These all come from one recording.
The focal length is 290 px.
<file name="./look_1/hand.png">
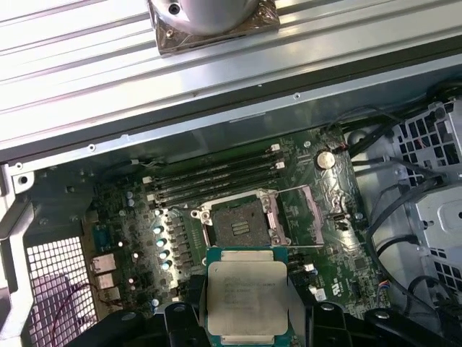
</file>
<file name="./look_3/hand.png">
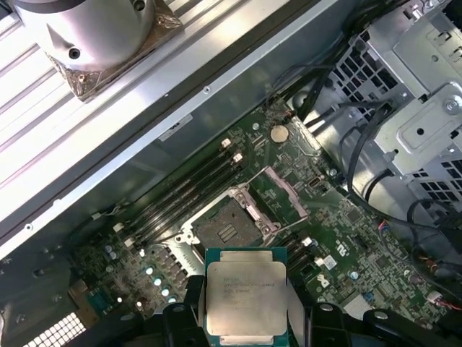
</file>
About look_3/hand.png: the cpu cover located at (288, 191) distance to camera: 31.8 cm
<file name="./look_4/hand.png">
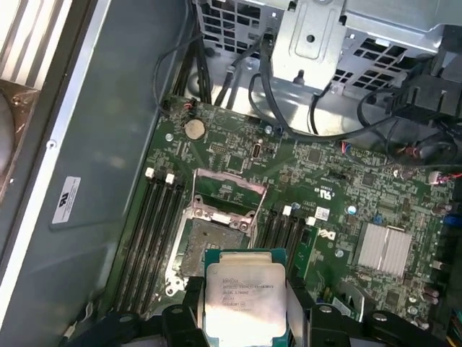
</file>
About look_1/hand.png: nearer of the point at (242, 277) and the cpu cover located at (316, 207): The point at (242, 277)
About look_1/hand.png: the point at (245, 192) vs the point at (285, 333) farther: The point at (245, 192)
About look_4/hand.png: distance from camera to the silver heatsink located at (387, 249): 27.0 cm
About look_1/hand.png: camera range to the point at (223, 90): 35.9 cm
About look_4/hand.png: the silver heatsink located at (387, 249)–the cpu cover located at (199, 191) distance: 18.8 cm
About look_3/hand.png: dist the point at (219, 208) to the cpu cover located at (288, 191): 8.0 cm
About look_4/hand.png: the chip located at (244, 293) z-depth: 15.3 cm
